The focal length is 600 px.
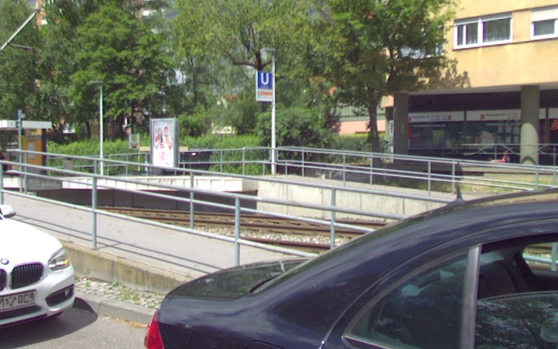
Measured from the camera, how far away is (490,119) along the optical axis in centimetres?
2978

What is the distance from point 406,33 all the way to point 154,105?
31690 mm

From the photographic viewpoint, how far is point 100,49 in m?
47.9

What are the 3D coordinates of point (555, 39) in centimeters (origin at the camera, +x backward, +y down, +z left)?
(-2455, -523, -1091)

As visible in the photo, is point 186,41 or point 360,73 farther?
point 186,41

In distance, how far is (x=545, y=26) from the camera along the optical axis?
25.0 m

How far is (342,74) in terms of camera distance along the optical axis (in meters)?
25.2

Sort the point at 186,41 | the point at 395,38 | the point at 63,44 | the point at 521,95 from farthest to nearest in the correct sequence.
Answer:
1. the point at 63,44
2. the point at 186,41
3. the point at 521,95
4. the point at 395,38

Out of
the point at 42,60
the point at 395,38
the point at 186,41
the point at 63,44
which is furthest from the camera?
the point at 63,44

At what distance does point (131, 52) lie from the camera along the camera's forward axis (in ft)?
166

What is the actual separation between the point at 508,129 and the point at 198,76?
1599 inches

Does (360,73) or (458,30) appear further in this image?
(458,30)

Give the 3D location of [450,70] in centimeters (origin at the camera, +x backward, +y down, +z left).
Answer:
(-2731, -455, -760)

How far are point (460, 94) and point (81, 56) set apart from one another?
114ft

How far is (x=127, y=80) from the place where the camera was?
4925cm

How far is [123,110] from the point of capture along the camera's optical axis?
4858 cm

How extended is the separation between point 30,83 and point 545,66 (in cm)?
4263

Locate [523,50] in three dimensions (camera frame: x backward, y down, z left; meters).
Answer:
(-25.28, -4.96, -9.97)

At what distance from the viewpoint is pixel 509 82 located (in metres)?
25.7

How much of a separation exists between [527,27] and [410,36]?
223 inches

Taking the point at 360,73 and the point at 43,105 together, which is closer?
the point at 360,73

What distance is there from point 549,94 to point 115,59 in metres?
33.4

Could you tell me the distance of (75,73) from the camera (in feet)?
190
